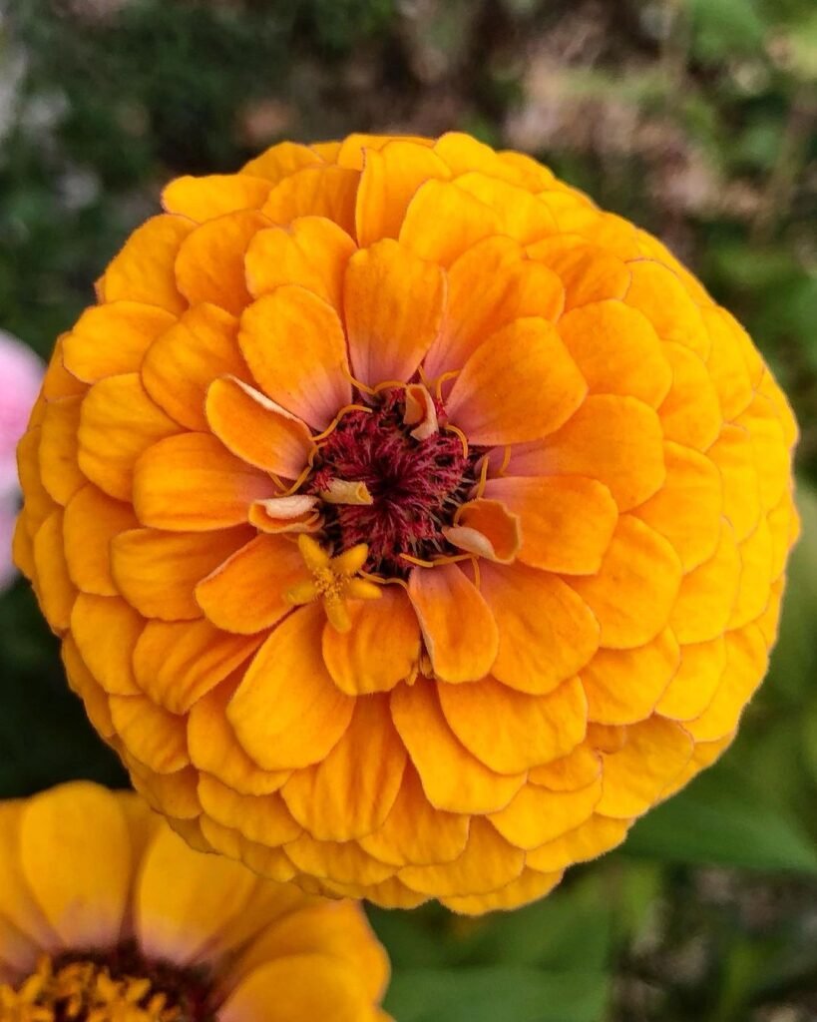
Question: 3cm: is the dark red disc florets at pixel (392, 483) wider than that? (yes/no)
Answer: No.

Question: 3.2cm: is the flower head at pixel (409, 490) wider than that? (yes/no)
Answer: Yes.

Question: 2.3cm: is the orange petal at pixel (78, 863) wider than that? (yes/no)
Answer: No.

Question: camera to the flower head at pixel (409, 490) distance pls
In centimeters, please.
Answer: ~16.5cm.

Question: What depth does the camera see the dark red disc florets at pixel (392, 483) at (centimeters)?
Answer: ~16.6cm.

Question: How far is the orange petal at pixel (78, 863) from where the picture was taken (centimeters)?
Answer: ~18.3cm.

